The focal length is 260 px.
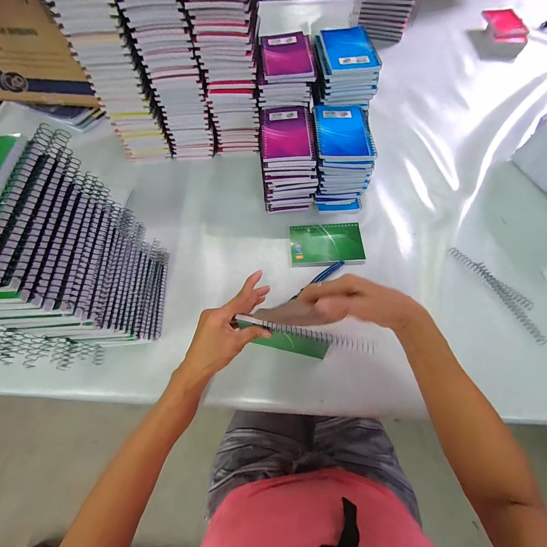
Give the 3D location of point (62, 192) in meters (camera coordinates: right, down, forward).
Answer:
(-0.205, -0.079, 0.256)

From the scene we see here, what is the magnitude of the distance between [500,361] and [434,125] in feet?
1.674

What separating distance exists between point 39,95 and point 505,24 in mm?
1260

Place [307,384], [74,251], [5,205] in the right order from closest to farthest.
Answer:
[5,205] < [74,251] < [307,384]

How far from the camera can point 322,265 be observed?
466 mm

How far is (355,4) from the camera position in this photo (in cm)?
75.9

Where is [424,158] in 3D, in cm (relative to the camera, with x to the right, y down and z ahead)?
(31.1, -23.7, 54.5)

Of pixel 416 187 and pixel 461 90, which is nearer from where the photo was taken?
pixel 416 187

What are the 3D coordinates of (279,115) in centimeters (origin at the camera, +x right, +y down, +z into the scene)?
(1.1, -28.7, 48.0)

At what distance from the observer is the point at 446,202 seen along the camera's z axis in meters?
0.503

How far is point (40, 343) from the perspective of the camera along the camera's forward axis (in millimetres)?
323

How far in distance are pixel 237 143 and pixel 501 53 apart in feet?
2.631

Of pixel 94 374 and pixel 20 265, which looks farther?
pixel 94 374

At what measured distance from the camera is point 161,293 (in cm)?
45.1

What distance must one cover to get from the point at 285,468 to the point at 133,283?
388mm

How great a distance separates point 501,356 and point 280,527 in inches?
15.49

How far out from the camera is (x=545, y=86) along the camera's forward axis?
67.4cm

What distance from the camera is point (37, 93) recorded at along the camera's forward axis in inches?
25.22

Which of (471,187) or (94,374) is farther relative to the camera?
(471,187)

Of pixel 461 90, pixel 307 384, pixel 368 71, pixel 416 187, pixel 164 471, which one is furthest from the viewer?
pixel 164 471

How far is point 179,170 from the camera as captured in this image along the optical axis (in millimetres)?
601

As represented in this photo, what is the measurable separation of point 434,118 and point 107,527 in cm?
89.1

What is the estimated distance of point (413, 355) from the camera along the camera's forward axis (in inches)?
12.31
